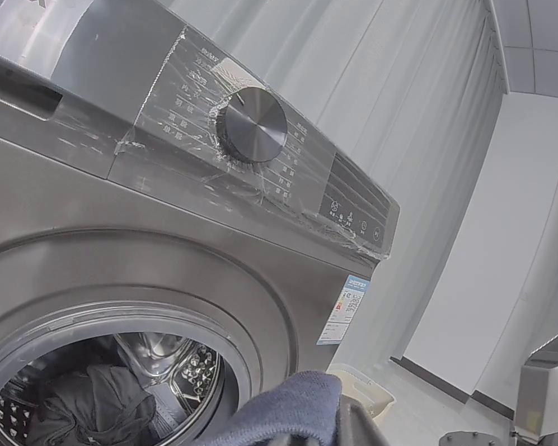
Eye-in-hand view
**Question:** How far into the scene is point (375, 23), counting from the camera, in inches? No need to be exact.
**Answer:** 39 inches

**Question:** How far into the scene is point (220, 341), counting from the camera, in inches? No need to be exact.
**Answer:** 11 inches

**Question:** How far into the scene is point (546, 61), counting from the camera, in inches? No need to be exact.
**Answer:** 66 inches

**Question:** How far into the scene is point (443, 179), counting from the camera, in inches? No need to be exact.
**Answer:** 68 inches

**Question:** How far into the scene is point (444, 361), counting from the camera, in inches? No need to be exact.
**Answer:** 77 inches

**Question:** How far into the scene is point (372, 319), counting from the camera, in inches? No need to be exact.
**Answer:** 65 inches

